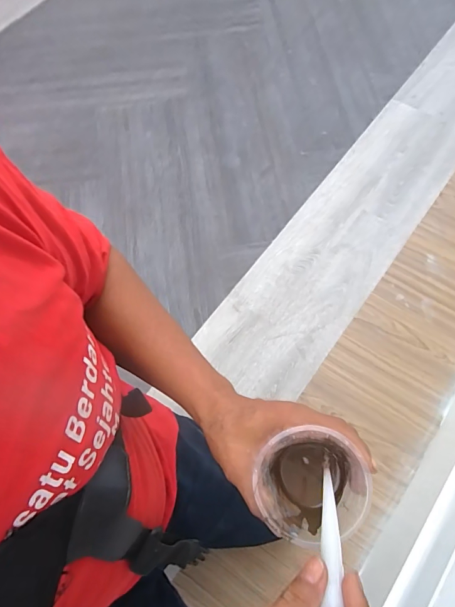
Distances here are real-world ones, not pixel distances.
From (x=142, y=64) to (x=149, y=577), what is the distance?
1567 mm

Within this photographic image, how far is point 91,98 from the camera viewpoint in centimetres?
144.2

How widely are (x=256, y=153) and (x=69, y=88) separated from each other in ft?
2.172

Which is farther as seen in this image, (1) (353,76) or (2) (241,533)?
(1) (353,76)

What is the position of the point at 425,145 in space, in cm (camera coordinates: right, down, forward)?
(59.5, -43.9, 125.7)

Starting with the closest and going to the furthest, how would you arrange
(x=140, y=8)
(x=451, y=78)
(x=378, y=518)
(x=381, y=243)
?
(x=378, y=518)
(x=381, y=243)
(x=451, y=78)
(x=140, y=8)

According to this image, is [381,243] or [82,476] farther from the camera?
[381,243]

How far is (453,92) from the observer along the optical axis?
1365 millimetres

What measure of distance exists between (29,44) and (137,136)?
669 mm

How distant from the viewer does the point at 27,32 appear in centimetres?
165.8

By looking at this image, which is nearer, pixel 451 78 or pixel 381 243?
pixel 381 243

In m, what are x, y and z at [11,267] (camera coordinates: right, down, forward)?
(-0.122, -0.015, 0.233)

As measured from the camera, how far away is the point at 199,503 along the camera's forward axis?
1.698 feet

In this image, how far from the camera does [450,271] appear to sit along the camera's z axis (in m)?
1.044

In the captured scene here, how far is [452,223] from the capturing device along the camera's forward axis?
1124 millimetres

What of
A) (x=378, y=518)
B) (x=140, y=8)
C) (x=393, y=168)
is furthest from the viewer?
(x=140, y=8)

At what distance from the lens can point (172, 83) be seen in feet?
4.836

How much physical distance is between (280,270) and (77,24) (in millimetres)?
1217

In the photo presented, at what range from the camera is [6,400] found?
208 mm

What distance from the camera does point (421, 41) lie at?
1522 millimetres

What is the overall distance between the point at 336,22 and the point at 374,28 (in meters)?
0.137

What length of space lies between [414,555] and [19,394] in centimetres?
63.2

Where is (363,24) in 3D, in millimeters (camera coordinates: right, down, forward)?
(482, -925, 1571)
